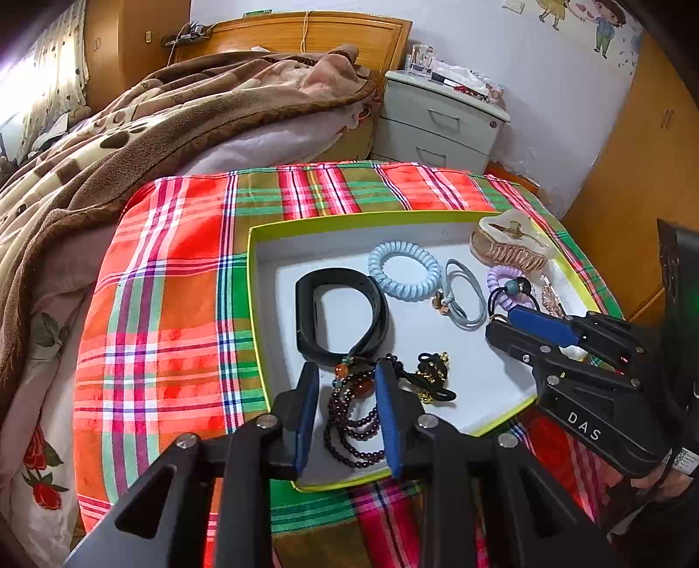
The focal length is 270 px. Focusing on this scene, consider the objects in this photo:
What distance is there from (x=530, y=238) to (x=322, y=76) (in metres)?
0.720

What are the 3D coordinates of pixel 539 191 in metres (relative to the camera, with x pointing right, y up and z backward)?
(0.922, 0.517, -0.954)

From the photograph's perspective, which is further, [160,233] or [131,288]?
[160,233]

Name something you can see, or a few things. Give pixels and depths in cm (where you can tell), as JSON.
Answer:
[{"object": "black wristband", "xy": [341, 315], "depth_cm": 16.5}, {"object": "dark bead bracelet", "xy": [350, 433]}, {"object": "blue coil tie", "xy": [404, 271]}, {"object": "brown blanket", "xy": [131, 144]}, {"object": "white nightstand", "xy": [441, 118], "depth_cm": 65.1}, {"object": "plaid cloth", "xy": [166, 315], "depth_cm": 14.5}]

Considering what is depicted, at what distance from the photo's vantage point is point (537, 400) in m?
0.100

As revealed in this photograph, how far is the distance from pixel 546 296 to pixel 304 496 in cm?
25.0

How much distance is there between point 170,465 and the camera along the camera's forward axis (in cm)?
5.3

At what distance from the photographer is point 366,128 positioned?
0.735m

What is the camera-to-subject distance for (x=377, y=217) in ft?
0.609

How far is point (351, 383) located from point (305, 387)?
0.129 feet

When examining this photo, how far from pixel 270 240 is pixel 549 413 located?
0.188 metres

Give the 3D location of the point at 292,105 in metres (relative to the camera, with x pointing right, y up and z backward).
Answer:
(-0.104, 0.379, -0.417)

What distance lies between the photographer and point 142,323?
0.138 meters

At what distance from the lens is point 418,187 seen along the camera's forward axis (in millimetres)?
267

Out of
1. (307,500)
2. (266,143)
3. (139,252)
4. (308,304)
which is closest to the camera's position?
(307,500)

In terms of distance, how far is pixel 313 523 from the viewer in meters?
0.095

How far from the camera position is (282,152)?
433 mm
